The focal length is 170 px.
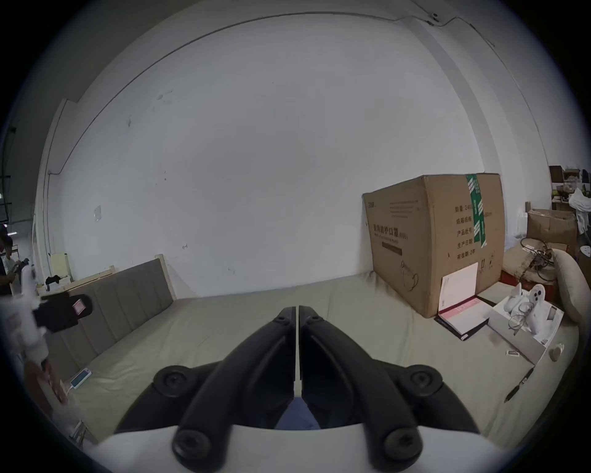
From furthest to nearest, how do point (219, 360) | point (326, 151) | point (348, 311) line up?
point (326, 151), point (348, 311), point (219, 360)

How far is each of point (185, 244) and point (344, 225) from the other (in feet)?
3.643

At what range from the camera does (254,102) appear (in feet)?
3.156

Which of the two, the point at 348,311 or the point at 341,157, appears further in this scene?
the point at 341,157

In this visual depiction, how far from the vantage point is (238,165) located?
3.356ft

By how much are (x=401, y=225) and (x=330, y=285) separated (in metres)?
0.538

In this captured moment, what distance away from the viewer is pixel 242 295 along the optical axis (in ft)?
3.557

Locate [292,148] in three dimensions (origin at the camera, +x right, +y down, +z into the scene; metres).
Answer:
(-0.016, -0.548, 0.998)

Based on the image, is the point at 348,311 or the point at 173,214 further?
the point at 173,214

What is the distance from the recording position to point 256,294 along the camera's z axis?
3.437 feet

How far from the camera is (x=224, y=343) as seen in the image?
22.80 inches

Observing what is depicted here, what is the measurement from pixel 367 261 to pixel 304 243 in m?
0.427

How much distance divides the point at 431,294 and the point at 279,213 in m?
0.885

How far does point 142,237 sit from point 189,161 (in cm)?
76.4

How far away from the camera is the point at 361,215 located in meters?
1.031

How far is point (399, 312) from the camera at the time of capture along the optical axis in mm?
566

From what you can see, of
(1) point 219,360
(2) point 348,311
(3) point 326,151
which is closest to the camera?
(1) point 219,360

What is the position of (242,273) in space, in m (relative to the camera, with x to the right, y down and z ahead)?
(-0.354, 0.242, 1.105)

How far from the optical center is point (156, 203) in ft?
3.528

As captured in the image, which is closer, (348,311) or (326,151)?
(348,311)

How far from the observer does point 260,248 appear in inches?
42.51

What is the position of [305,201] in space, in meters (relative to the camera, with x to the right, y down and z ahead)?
(0.062, -0.214, 1.036)

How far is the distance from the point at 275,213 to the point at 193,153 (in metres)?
0.765
